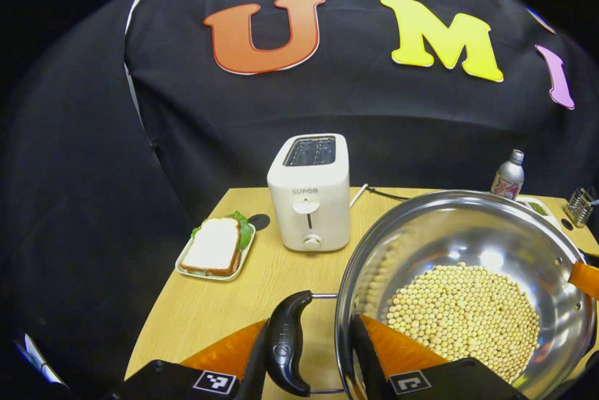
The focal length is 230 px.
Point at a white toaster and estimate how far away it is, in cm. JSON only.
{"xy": [310, 170], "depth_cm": 31.7}
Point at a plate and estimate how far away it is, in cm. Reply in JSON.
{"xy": [211, 277], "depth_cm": 33.5}
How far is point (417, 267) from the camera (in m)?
0.225
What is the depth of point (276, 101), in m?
0.475
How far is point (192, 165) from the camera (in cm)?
58.2
